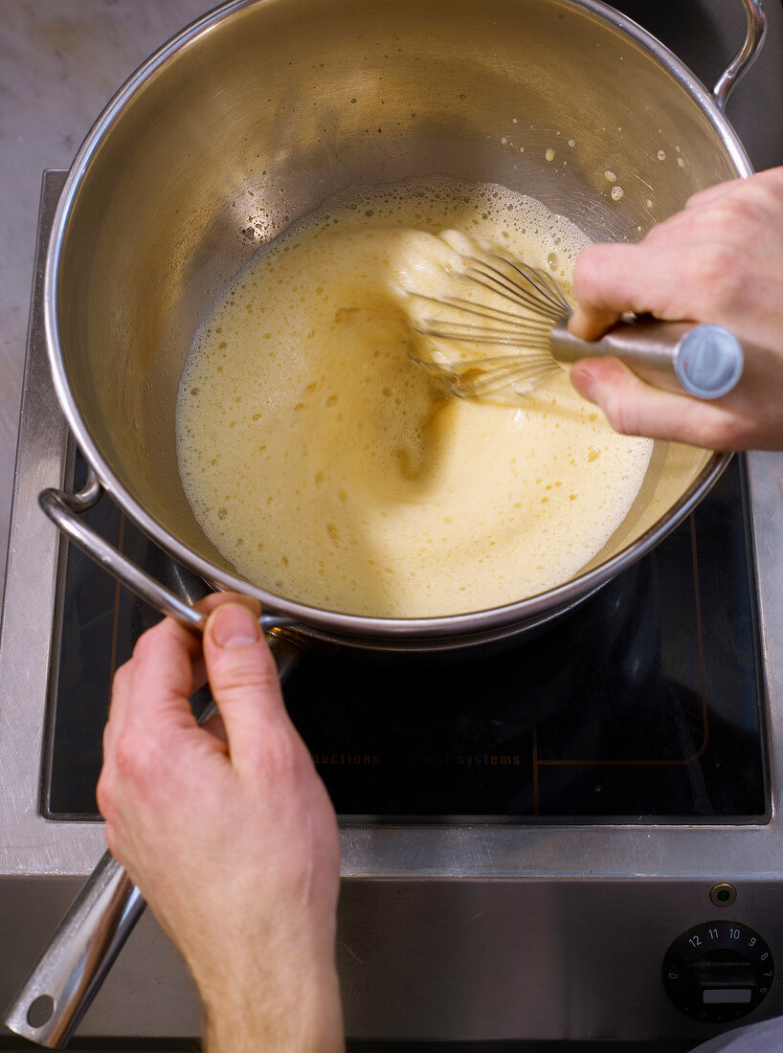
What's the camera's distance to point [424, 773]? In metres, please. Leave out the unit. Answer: 0.594
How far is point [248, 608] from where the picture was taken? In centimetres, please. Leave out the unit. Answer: 48.8
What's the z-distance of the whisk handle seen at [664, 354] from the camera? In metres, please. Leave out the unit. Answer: 0.462
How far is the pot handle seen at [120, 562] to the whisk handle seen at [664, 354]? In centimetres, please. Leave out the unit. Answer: 22.6
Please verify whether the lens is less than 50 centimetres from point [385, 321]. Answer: Nope.
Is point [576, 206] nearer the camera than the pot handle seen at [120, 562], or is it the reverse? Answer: pot handle seen at [120, 562]
